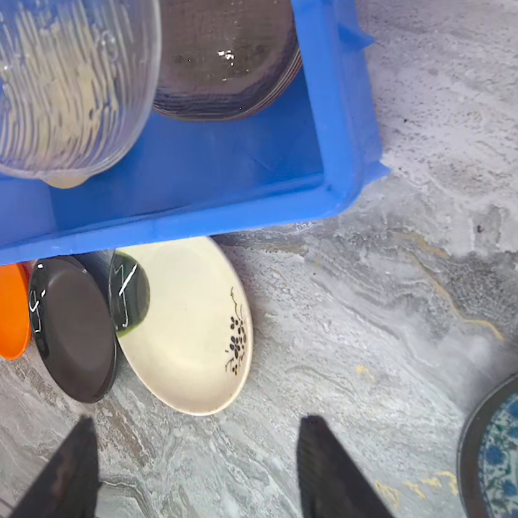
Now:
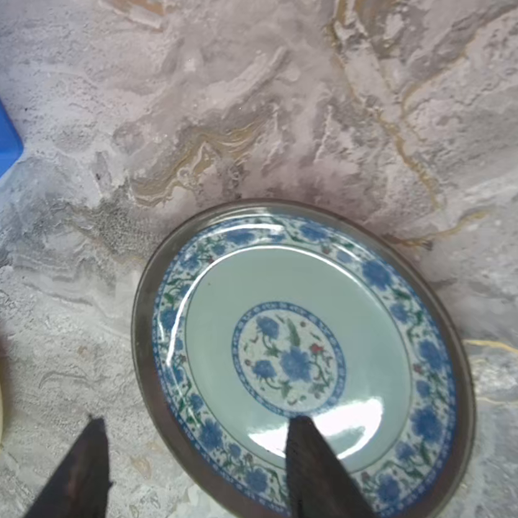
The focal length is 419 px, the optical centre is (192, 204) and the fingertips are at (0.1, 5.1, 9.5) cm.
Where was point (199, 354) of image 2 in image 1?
out of view
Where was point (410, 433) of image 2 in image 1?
out of view
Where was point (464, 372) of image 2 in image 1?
out of view
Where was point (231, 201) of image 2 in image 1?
out of view
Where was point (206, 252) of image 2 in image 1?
out of view
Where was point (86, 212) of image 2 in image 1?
[439, 254]
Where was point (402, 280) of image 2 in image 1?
out of view
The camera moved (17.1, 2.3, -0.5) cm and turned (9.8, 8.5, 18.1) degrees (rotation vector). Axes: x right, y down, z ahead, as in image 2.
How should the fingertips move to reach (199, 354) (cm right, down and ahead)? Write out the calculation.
In image 1: out of view, so can't triangulate
Depth by eye ~ 22.3 cm
Right of the camera ~ 0.4 cm
Down from the camera ~ 7.4 cm
Offset = (right, down, depth) - fingertips = (0.4, 7.4, 22.3) - (0.1, 5.1, 9.5) = (0.3, 2.3, 12.8) cm
Is that point where the fingertips would close? no
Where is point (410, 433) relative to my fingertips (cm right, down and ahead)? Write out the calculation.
In image 1: out of view, so can't triangulate
Depth by eye ~ 17.5 cm
Right of the camera ~ 9.1 cm
Down from the camera ~ 9.0 cm
Offset = (right, down, depth) - fingertips = (9.1, 9.0, 17.5) - (0.1, 5.1, 9.5) = (9.0, 3.9, 8.0) cm
Is that point where the fingertips would close? no
